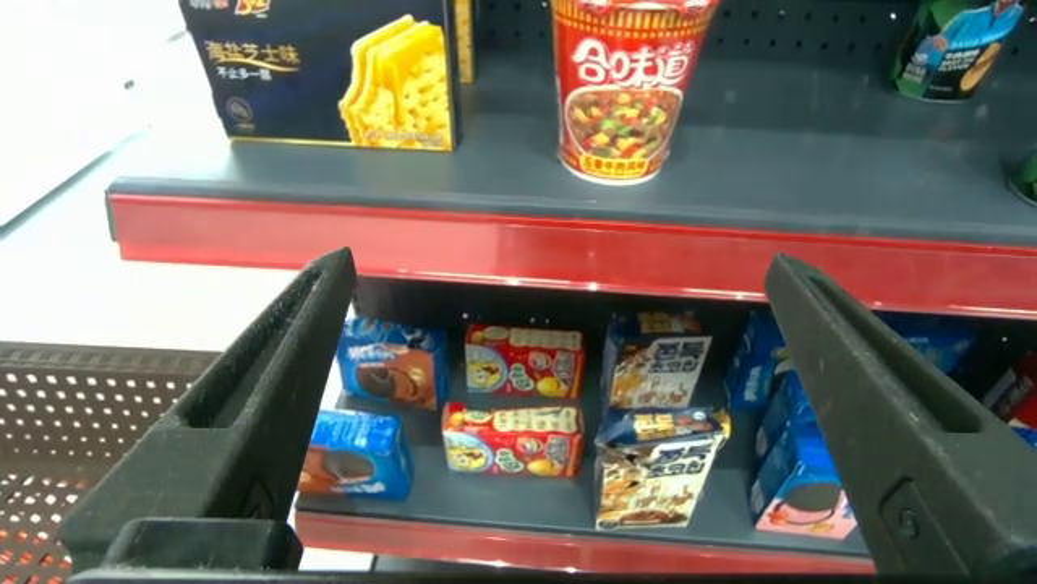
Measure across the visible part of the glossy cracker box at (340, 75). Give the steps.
Physical span ≈ 15.6 cm
Edges: (208, 75), (457, 75)
Span in pixels = 457 - 208 = 249 px
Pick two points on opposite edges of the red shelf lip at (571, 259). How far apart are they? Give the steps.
Physical span ≈ 3.9 cm
Edges: (570, 288), (574, 220)
Span in pixels = √((574 - 570)² + (288 - 220)²) = 68 px
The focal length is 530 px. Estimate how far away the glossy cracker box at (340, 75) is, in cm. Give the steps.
Depth = focal length × physical span / span in pixels = 530 × 15.6 / 249 = 33.2 cm
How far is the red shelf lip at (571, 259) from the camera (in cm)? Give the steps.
Depth = focal length × physical span / span in pixels = 530 × 3.9 / 68 = 30.4 cm
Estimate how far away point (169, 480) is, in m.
0.069
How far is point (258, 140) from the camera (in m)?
0.354
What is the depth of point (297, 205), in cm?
30.7
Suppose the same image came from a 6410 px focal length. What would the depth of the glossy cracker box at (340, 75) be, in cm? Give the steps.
Depth = focal length × physical span / span in pixels = 6410 × 15.6 / 249 = 401.6 cm
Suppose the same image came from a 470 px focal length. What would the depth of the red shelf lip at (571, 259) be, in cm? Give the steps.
Depth = focal length × physical span / span in pixels = 470 × 3.9 / 68 = 27.0 cm
